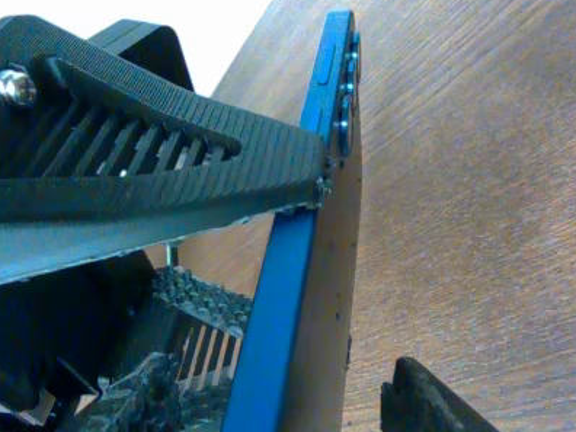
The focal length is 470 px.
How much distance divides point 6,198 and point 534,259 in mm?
181

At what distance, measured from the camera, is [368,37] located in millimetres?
317

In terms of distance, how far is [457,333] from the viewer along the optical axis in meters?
0.212

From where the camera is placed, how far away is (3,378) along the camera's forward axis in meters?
0.115

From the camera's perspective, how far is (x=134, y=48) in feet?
0.492

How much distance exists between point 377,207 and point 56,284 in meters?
0.187

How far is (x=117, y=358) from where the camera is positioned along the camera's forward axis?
6.33 inches

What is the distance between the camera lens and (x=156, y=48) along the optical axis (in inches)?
6.35

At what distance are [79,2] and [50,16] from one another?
41 mm

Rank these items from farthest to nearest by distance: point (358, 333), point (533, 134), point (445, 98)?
point (358, 333)
point (445, 98)
point (533, 134)

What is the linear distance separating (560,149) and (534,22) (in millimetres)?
62

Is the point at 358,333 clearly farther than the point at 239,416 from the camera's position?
Yes

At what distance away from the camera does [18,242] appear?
73mm

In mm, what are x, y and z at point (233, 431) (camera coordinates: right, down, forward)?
(-7, 29, 64)

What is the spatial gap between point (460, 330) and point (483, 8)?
6.15 inches

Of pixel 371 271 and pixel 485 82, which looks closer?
pixel 485 82

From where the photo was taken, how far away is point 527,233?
0.625ft

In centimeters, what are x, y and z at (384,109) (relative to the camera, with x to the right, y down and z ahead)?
(5.9, -6.5, 28.8)

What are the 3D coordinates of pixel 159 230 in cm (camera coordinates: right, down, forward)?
(-2.1, 0.2, 7.8)

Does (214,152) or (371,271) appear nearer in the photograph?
(214,152)

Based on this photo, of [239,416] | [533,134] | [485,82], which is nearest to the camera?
[239,416]

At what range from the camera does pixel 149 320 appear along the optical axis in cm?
16.9
